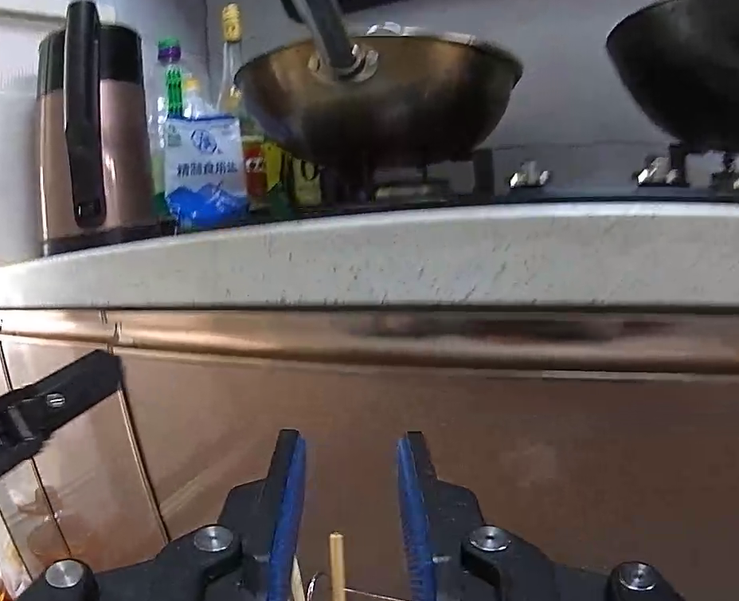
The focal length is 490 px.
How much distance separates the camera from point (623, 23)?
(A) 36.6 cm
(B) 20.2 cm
A
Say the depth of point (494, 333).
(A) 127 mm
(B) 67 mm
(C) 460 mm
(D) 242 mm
D
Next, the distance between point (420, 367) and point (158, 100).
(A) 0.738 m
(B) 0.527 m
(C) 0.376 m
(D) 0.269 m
B
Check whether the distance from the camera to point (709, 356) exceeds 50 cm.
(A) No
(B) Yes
A
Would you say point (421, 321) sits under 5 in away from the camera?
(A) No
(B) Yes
A
